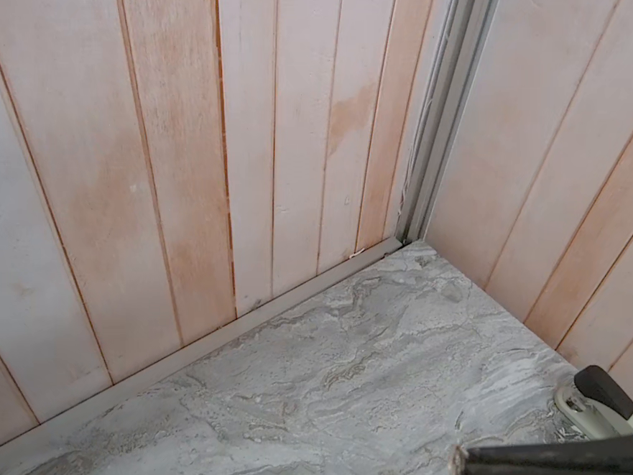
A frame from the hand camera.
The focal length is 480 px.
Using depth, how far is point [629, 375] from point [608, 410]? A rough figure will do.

106 mm

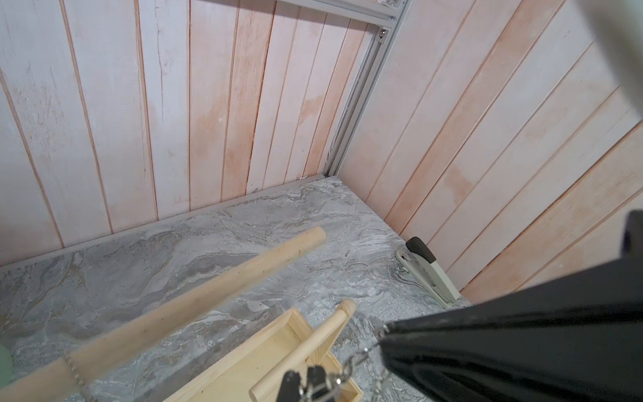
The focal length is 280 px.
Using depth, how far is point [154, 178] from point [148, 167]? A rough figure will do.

24 mm

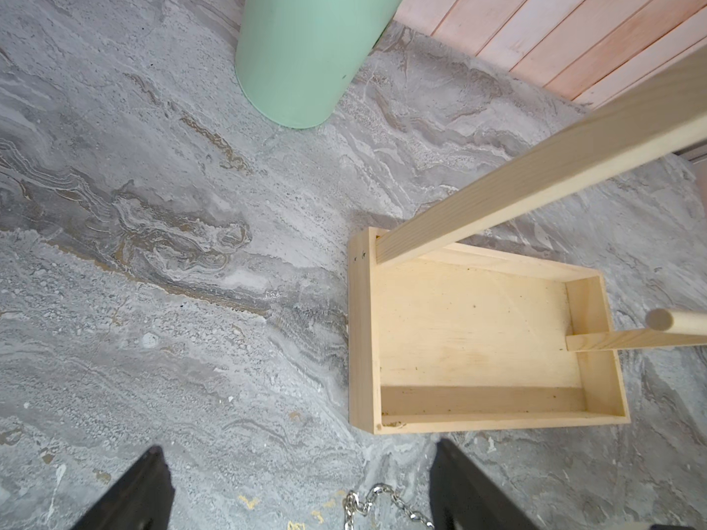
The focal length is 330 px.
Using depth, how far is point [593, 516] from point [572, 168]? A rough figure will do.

390 mm

